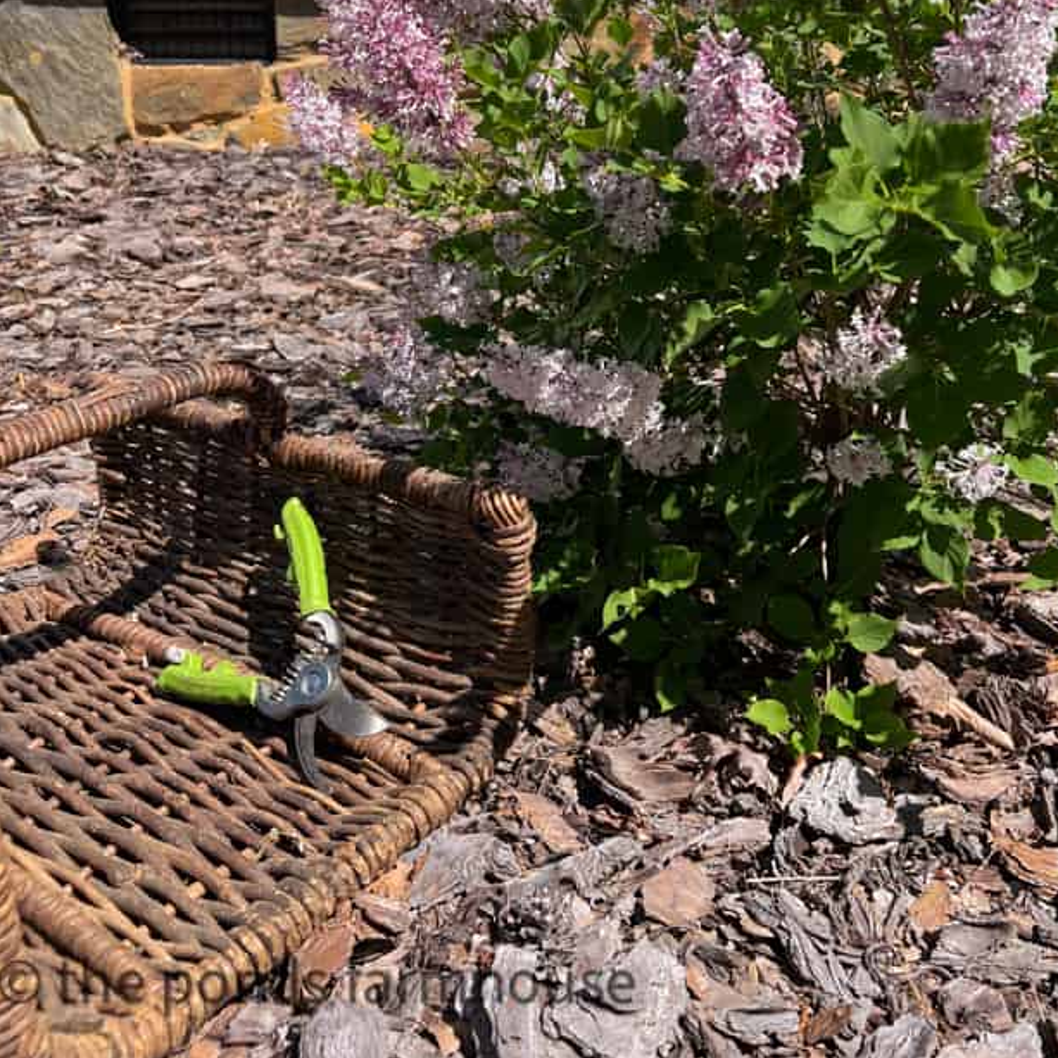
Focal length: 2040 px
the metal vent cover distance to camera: 464 cm
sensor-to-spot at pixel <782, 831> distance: 205 cm
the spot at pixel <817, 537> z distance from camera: 215 cm
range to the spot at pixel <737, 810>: 209 cm
